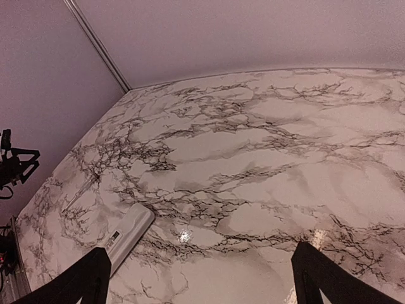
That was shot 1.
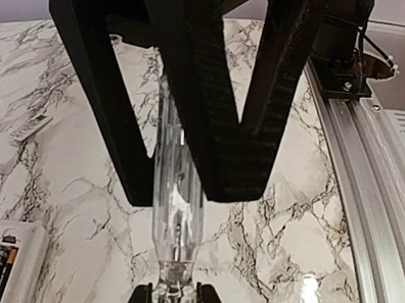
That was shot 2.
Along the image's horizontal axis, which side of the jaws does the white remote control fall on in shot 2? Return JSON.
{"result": "left"}
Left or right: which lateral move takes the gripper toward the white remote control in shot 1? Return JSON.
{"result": "left"}
